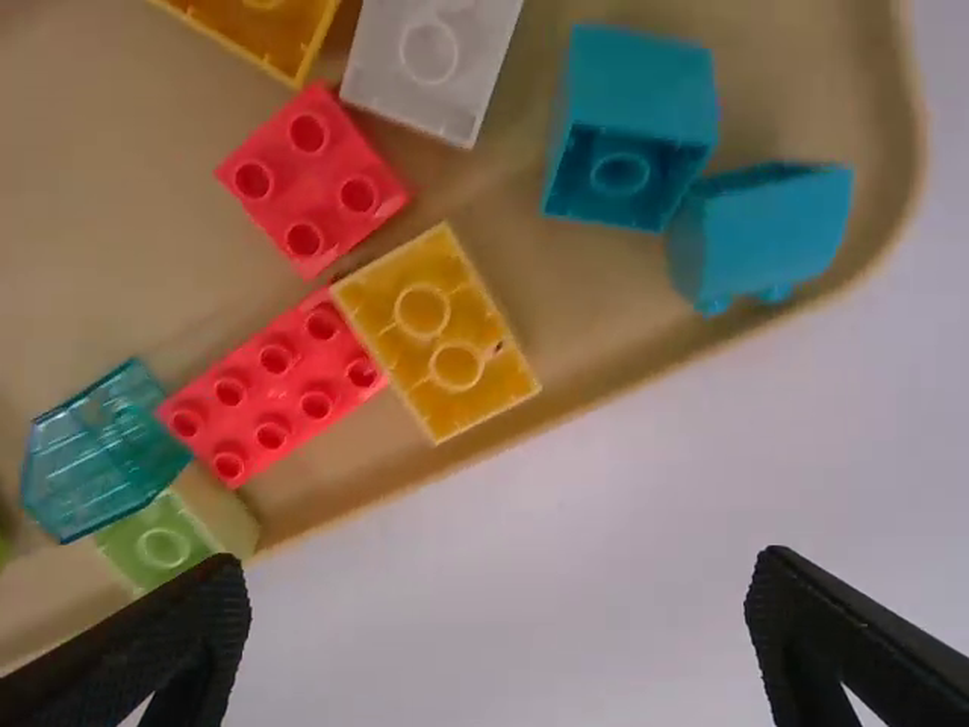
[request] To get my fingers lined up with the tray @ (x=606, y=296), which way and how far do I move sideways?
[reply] right by 3.0 centimeters
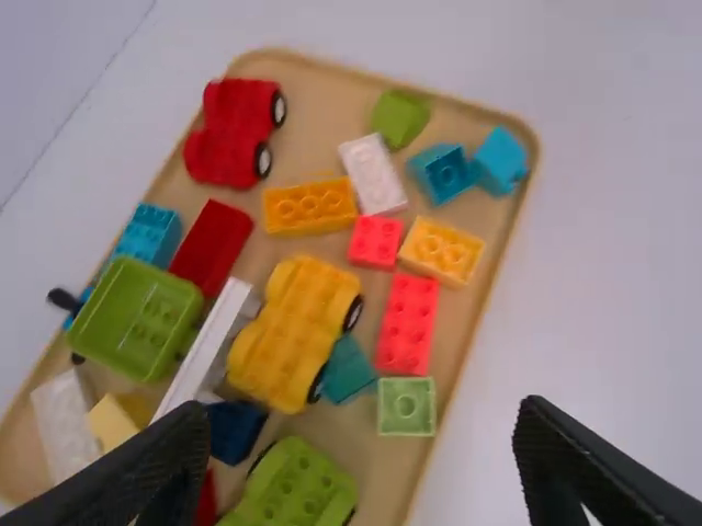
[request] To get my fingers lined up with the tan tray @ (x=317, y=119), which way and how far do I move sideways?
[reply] left by 3.6 centimeters
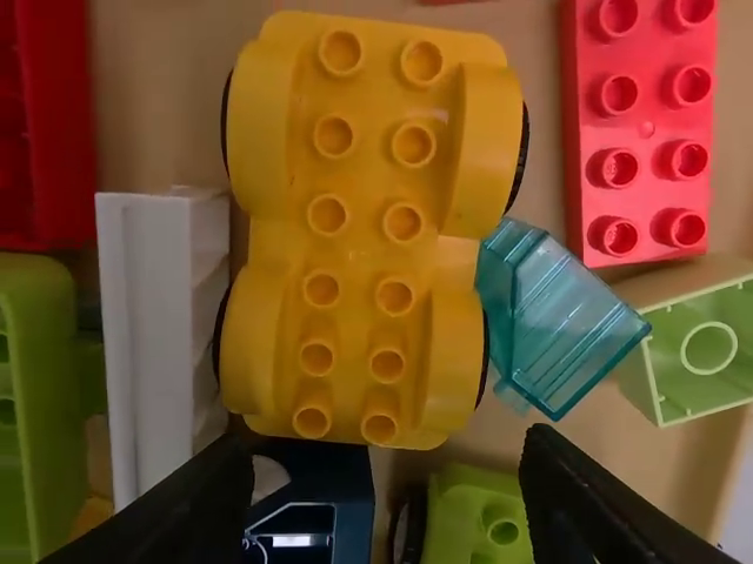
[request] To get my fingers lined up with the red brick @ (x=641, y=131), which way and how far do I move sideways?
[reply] right by 6.0 centimeters
